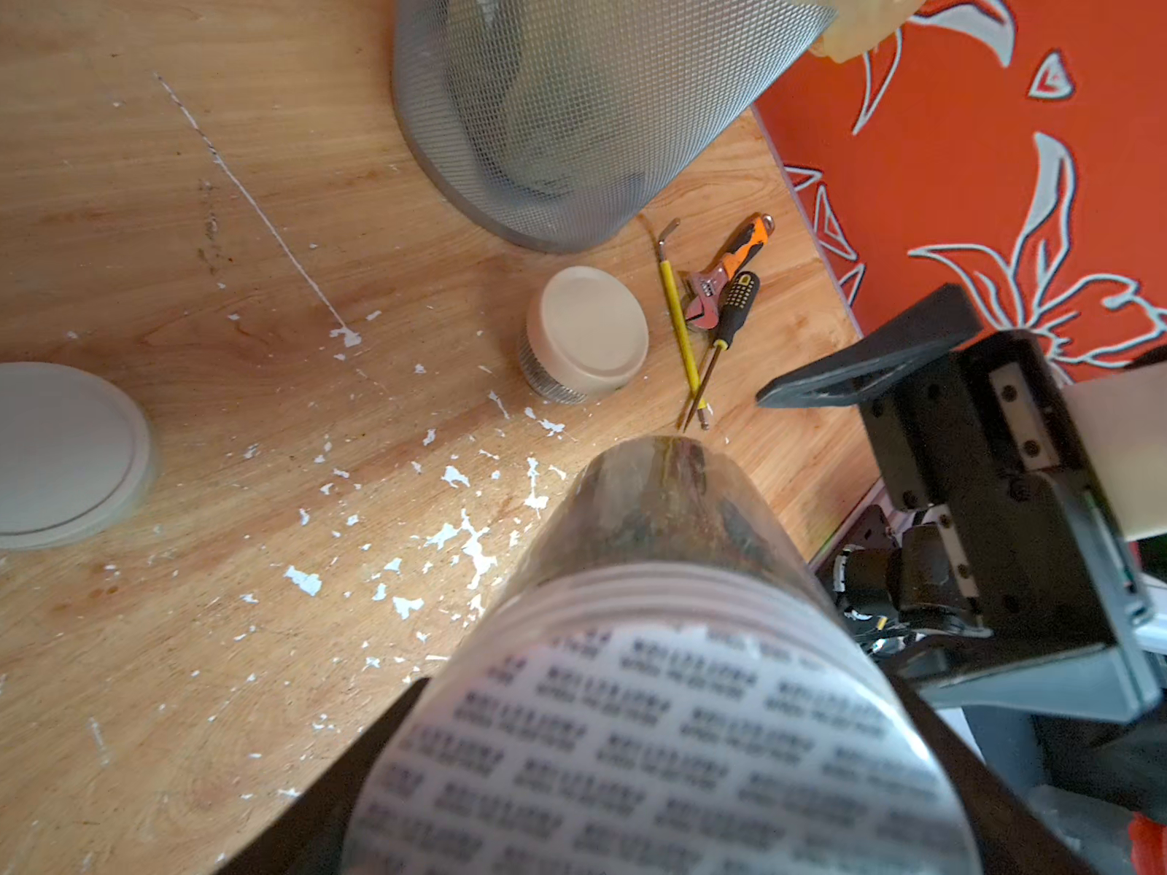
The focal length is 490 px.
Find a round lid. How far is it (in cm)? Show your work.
Location: (589, 335)
Edge pixels: (545, 288), (632, 376)
Span in the image = √((632 - 545)² + (376 - 288)²) = 124 px
Real span ≈ 7.7 cm
Depth = focal length · real span / span in the image = 490 · 7.7 / 124 = 30.4 cm
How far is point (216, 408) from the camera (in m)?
0.273
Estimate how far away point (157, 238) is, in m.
0.274
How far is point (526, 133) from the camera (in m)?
0.331
